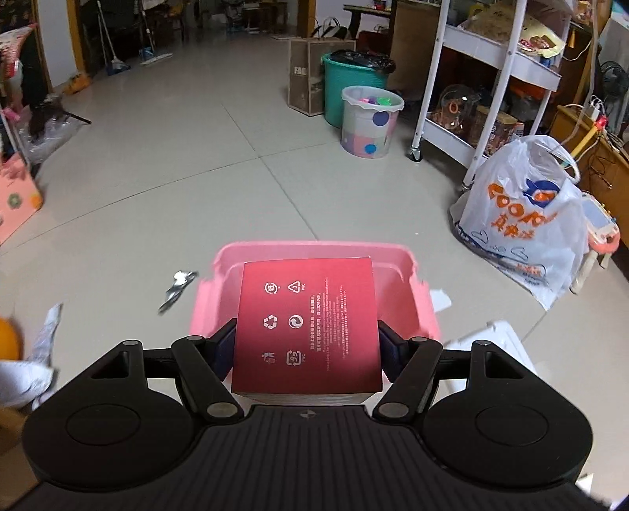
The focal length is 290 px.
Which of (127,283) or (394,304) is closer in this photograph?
(394,304)

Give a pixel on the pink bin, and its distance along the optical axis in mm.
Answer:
(423, 302), 349 mm

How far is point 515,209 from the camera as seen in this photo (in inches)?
19.26

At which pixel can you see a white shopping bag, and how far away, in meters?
(523, 219), 0.482 meters

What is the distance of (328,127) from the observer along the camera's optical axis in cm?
96.7

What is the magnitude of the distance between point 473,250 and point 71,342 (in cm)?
90.2

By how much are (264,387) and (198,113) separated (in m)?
1.216

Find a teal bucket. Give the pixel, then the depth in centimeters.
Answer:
(354, 79), 79.6 centimeters

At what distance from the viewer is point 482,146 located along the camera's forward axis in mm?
608

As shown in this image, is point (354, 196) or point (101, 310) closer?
point (101, 310)

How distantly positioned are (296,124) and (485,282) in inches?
31.65

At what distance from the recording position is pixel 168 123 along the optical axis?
99.2cm

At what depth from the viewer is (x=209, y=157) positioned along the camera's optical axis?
812 millimetres

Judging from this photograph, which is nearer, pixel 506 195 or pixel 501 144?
pixel 506 195

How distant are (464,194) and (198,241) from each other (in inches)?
25.18

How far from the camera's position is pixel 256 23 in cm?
297.3

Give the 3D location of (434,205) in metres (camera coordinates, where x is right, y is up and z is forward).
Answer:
(0.336, 0.133, 0.718)

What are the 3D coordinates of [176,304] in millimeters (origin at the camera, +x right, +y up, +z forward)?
(-244, -89, 497)

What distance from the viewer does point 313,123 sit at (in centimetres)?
98.4

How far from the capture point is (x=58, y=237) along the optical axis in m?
0.585

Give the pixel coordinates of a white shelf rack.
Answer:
(491, 79)

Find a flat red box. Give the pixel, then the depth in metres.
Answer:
[309, 322], 0.123 metres

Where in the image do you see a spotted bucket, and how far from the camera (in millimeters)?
(369, 119), 739 millimeters
